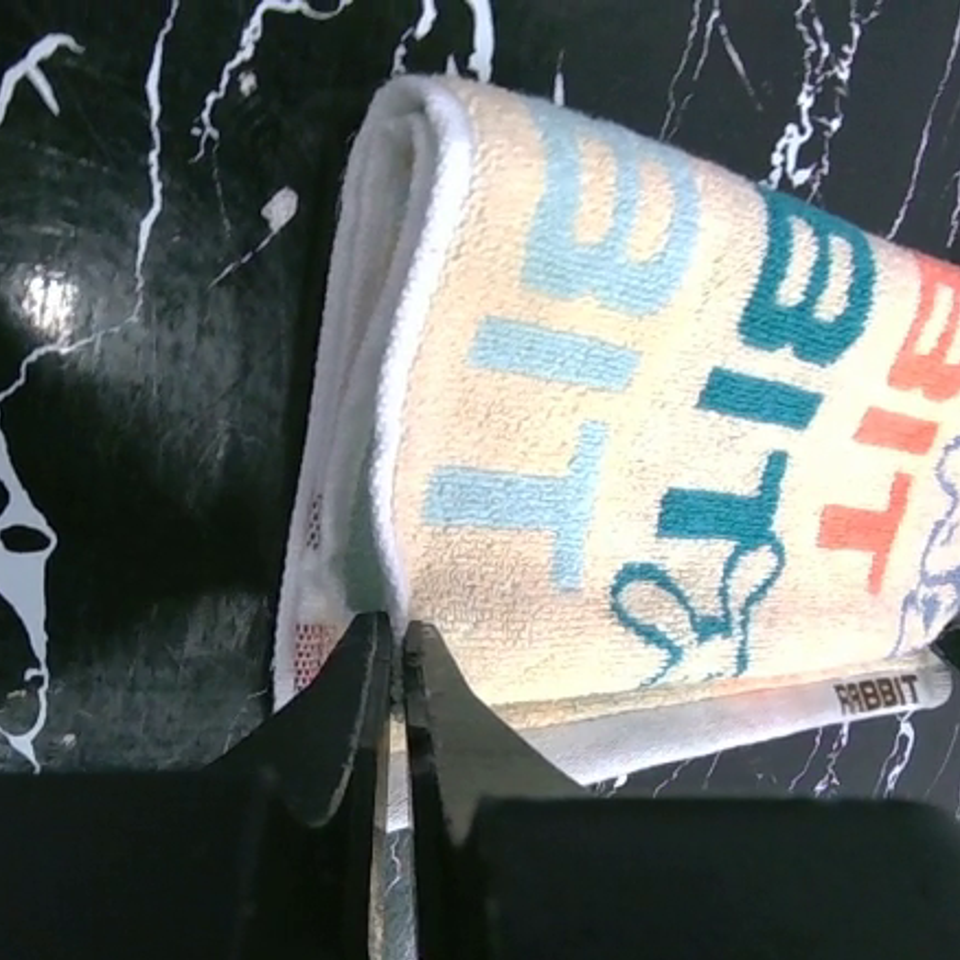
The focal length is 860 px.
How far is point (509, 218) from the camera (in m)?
0.133
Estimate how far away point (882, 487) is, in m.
0.228
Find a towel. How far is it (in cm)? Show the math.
Position in the image: (678, 439)
Edges: (658, 706), (739, 178)
Span in the image = sqrt((739 - 658)^2 + (706 - 178)^2) = 534 px
Real span ≈ 11.7 cm
Distance = focal length * real span / span in the image = 860 * 11.7 / 534 = 18.8 cm
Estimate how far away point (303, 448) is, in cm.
15.3
